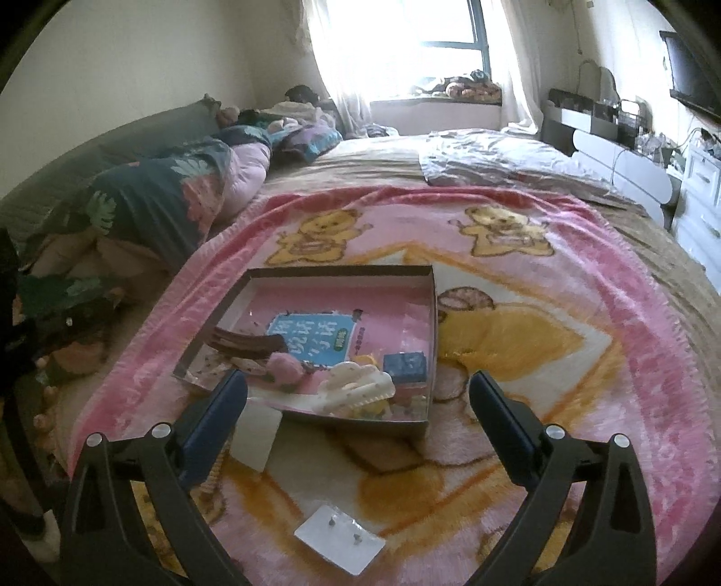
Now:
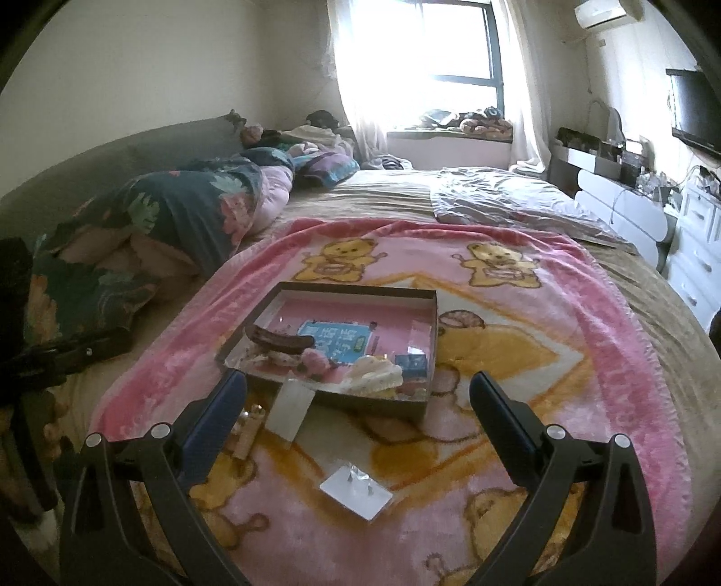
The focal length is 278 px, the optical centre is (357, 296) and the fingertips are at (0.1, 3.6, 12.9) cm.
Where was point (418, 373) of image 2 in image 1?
[414, 378]
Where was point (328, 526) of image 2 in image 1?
[309, 577]
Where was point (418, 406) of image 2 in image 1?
[414, 426]
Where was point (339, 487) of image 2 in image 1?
[318, 534]
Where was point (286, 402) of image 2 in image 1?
[250, 425]
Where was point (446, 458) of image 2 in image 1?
[454, 489]
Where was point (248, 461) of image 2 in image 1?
[216, 494]
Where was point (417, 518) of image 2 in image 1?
[418, 567]
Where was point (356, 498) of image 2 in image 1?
[339, 549]
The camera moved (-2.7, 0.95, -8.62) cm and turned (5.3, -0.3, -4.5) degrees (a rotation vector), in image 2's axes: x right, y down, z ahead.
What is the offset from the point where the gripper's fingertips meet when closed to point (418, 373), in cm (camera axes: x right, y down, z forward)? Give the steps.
In image 1: (414, 378)
Lens distortion: small
With the camera's turn undone = (414, 378) rotated by (-5.3, 0.3, 4.5) degrees = (410, 411)
Disparity in y = 411 − 373 = 38 px
Pixels from centre = 411 − 296 = 115 px
Depth = (focal length × move down − pixels from centre × move ahead) ÷ disparity = (278 × 0.95 − 115 × (-8.62)) ÷ 38 = (264.1 − (-991.3)) ÷ 38 = 1255.4 ÷ 38 = 33.0 cm
Right of the camera ≈ 7.6 cm
Down from the camera ≈ 9.6 cm
From the fingertips = (right, down, depth) − fingertips = (7.6, 9.6, 33.0) − (0.1, 3.6, 12.9) = (7.5, 6.0, 20.1) cm
Would the fingertips close on that exact spot? no
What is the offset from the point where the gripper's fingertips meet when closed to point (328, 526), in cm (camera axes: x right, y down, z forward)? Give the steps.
In image 1: (309, 577)
Lens distortion: too large to triangulate
Estimated depth ≈ 19.5 cm
Right of the camera ≈ -2.8 cm
Down from the camera ≈ 21.8 cm
From the fingertips = (right, down, depth) − fingertips = (-2.8, 21.8, 19.5) − (0.1, 3.6, 12.9) = (-2.9, 18.2, 6.6) cm
Would the fingertips close on that exact spot? no
